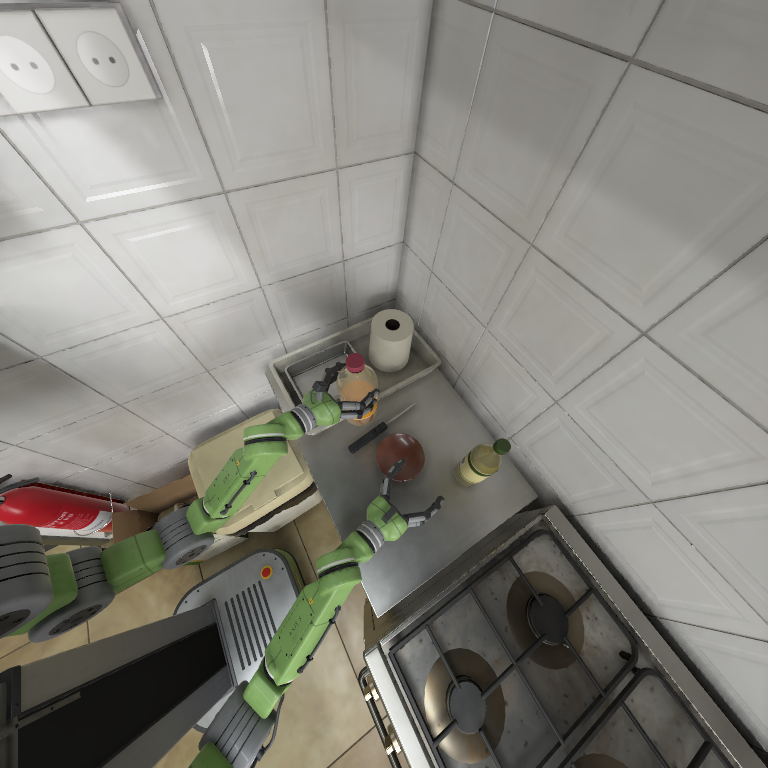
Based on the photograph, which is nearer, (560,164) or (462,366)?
(560,164)

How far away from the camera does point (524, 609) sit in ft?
2.144

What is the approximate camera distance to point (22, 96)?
0.371 m

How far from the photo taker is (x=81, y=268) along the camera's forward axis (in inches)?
21.73

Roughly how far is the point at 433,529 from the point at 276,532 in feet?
3.408

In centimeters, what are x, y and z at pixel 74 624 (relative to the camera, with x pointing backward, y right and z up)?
(-48.9, -52.2, -40.5)

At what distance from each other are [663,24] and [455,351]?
676mm

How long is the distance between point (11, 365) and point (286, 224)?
0.659m

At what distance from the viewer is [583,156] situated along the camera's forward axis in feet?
1.389

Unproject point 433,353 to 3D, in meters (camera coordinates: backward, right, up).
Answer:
(-1.014, 0.173, 0.107)

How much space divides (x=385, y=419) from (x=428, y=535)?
0.354m

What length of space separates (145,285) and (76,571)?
54.9 centimetres

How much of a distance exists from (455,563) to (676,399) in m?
0.667

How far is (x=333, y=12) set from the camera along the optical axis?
46.6 centimetres

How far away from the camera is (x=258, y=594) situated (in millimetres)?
1152

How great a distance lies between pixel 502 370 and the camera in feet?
2.520

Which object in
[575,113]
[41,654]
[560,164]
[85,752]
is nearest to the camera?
[575,113]

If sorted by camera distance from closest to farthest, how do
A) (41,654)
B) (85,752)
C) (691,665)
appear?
(85,752), (691,665), (41,654)

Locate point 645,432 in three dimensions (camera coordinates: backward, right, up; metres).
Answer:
(-0.512, 0.461, -0.085)

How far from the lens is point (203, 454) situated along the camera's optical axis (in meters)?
1.051

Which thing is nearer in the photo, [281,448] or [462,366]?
[281,448]

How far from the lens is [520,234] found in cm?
56.2

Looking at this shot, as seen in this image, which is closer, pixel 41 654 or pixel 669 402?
pixel 669 402
